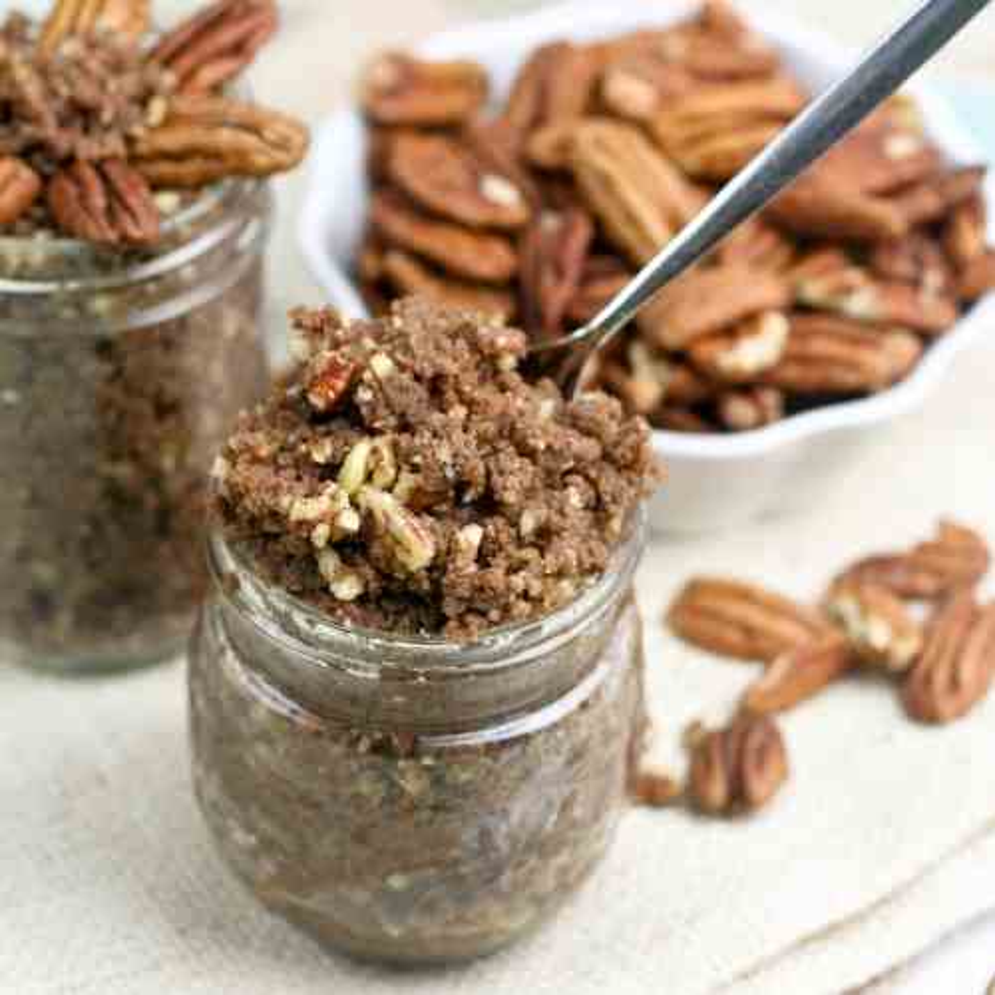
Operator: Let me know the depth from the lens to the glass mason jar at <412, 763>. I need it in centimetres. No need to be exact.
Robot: 45 centimetres
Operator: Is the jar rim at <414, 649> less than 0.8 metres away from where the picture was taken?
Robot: yes
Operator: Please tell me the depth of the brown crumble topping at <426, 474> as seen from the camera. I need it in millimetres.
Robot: 443 millimetres
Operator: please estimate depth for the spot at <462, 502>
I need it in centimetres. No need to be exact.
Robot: 45 centimetres
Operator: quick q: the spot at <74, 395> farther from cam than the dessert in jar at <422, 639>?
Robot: yes
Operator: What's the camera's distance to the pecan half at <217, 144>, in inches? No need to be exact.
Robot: 20 inches
